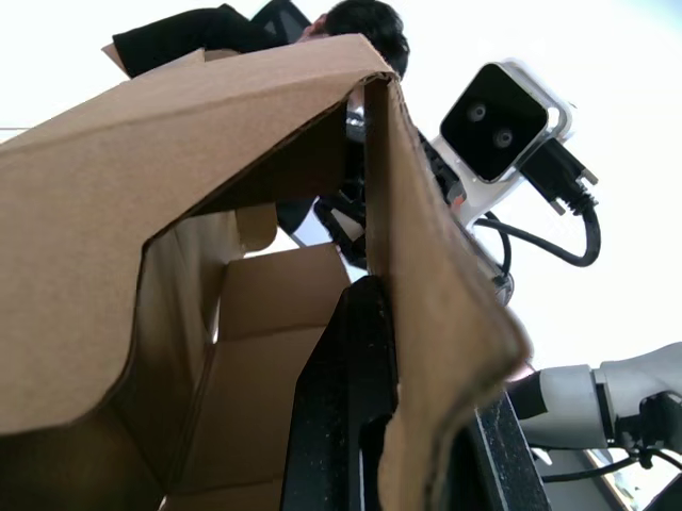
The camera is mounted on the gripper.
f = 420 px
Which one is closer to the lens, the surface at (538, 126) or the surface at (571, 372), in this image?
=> surface at (538, 126)
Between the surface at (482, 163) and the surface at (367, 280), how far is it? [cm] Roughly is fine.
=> 13
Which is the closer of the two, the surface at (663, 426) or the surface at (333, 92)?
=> surface at (333, 92)
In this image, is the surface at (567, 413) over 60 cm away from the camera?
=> No.
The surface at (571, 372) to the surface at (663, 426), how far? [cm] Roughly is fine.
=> 7
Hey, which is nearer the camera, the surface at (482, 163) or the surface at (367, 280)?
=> surface at (367, 280)
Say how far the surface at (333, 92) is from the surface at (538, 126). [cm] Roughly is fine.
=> 15
